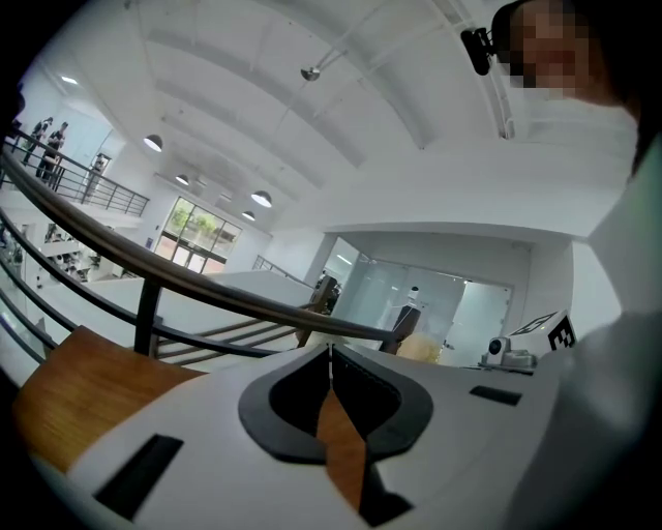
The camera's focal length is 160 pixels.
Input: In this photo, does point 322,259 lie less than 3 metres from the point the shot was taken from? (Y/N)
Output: N.
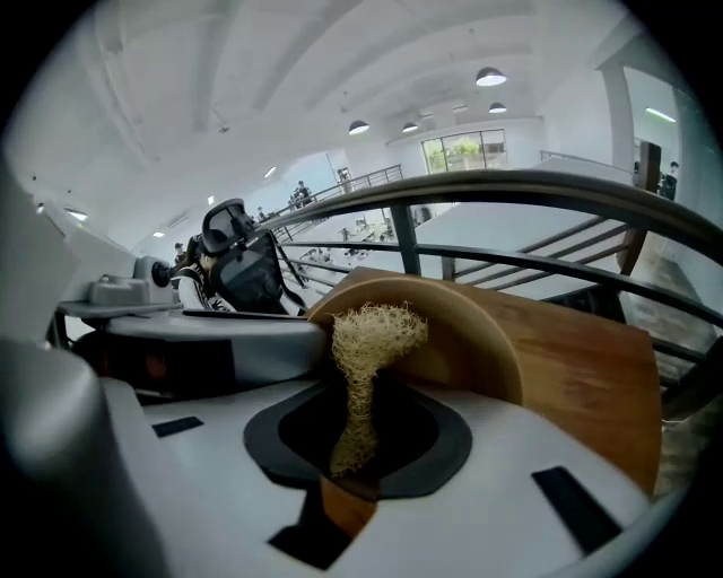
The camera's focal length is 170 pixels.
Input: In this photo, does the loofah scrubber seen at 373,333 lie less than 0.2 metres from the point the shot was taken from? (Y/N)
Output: Y.
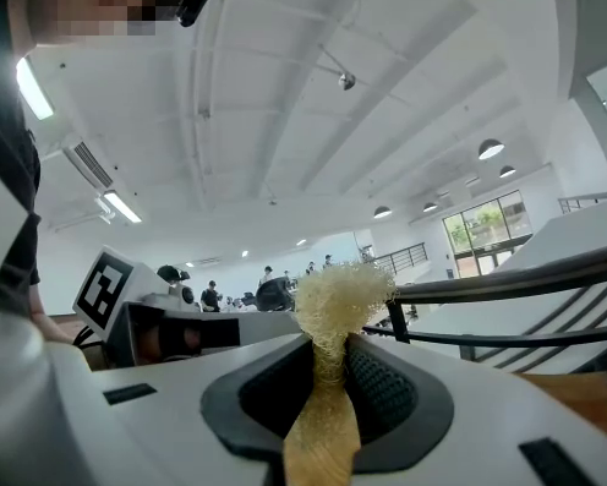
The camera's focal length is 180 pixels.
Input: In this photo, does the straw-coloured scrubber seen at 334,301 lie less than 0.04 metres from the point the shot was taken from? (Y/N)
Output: N.
